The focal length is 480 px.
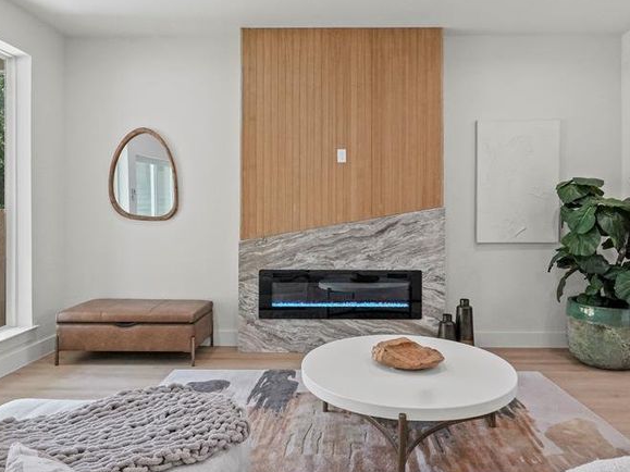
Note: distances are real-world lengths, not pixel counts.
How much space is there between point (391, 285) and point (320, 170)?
46.2 inches

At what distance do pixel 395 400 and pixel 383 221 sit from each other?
7.51 feet

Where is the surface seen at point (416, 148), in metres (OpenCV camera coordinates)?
(0.88, -0.76, 4.10)

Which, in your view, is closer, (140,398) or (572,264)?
(140,398)

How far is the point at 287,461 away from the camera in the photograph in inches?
90.6

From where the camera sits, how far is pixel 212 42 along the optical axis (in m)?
4.35

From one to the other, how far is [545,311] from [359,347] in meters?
2.39

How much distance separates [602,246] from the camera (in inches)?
155

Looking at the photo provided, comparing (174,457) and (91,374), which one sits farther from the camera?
(91,374)

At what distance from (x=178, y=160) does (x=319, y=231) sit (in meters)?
1.47

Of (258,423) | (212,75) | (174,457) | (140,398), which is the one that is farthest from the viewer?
(212,75)

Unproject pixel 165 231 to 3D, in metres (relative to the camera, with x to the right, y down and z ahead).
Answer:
(-1.36, -0.05, 4.47)

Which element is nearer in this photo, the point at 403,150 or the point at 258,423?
the point at 258,423

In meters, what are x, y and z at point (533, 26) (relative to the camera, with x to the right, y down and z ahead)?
(1.89, -1.81, 3.99)

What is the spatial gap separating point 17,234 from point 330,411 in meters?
2.98

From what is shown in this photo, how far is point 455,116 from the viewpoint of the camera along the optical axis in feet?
14.1

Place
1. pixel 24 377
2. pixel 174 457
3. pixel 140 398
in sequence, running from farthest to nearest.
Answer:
pixel 24 377, pixel 140 398, pixel 174 457

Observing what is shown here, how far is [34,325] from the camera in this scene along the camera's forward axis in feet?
13.5

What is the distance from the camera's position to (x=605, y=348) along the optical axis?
3578 mm

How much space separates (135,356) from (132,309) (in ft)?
1.55

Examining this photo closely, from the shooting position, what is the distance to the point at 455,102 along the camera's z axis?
169 inches

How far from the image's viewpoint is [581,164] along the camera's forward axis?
13.9 ft

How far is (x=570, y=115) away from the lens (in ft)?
13.8
